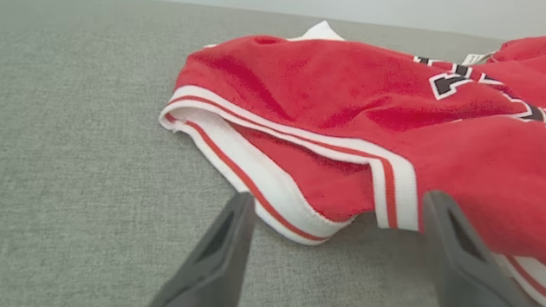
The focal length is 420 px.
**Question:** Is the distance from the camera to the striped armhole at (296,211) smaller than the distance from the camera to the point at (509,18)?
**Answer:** yes

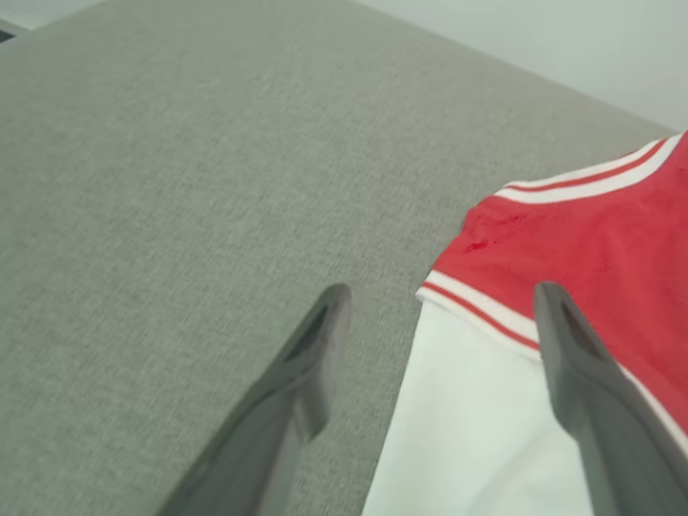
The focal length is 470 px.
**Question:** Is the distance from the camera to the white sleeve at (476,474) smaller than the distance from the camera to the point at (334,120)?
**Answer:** yes

